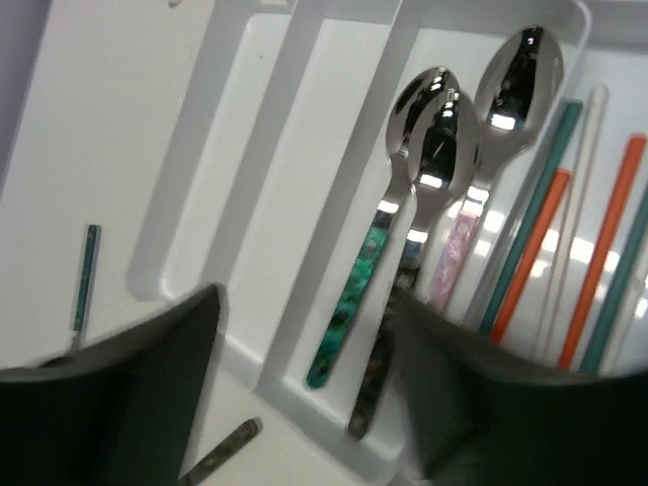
- which way to nudge the arm for the silver spoon @ (447,132), left or right
- Right
- Give the straight-line distance between the white tray @ (275,172) and the tool tip. (in centimetres)
- 17.5 cm
- Along the gripper's pointing direction, how far is the fingertip plane from the silver spoon @ (447,132)? (in centimetres)
- 10.3 cm
